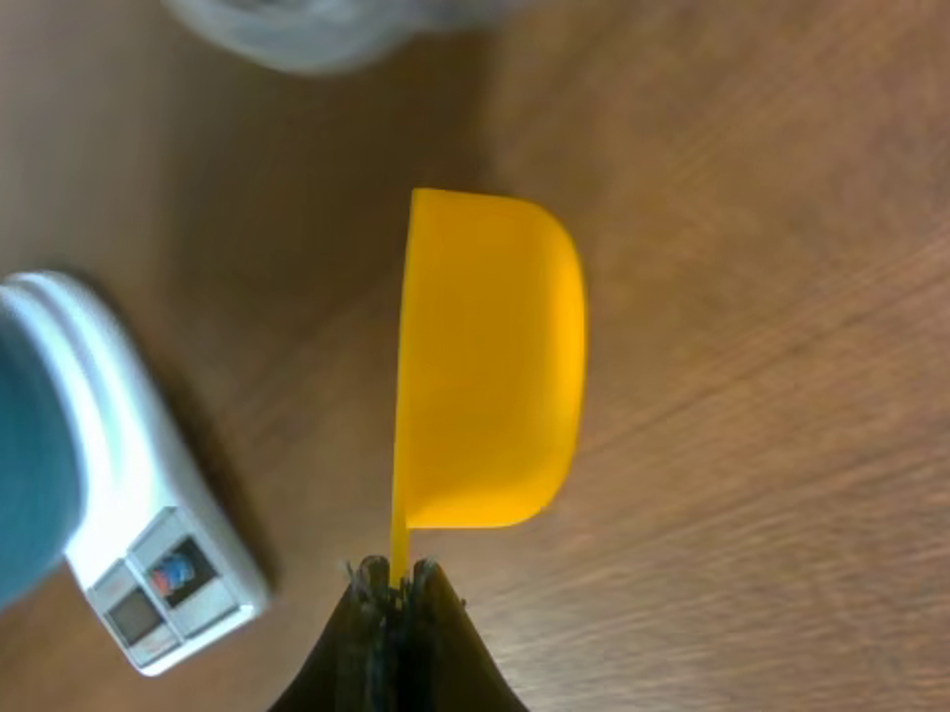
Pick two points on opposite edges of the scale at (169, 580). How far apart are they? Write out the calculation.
Actual size ≈ 20.4 cm
Opposite edges: (3, 286), (207, 643)
Apparent size = √((207 - 3)² + (643 - 286)²) = 411 px
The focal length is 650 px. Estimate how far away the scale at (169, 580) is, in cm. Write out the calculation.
Depth = focal length · actual size / apparent size = 650 · 20.4 / 411 = 32.3 cm
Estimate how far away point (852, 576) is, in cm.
14.6
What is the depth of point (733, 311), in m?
0.15
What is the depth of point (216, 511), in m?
0.29
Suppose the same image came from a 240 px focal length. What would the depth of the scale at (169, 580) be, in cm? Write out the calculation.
Depth = focal length · actual size / apparent size = 240 · 20.4 / 411 = 11.9 cm
